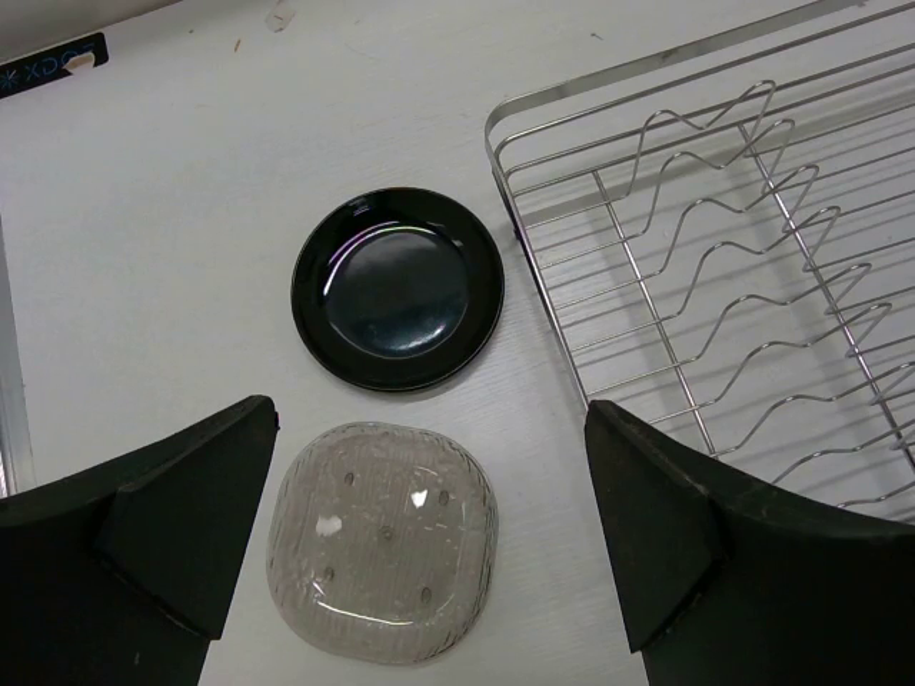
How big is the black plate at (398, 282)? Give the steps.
Actual span ≈ 14.9 cm
Edge pixels: (292, 289), (502, 289)
Apparent span = 502 − 292 = 210 px
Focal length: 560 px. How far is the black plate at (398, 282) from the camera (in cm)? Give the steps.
Depth = focal length × actual span ÷ apparent span = 560 × 14.9 ÷ 210 = 39.7 cm
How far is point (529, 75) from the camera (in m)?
0.444
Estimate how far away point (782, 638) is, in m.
0.063
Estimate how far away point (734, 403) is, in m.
0.375
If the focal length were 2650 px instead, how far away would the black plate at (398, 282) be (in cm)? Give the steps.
Depth = focal length × actual span ÷ apparent span = 2650 × 14.9 ÷ 210 = 188.0 cm
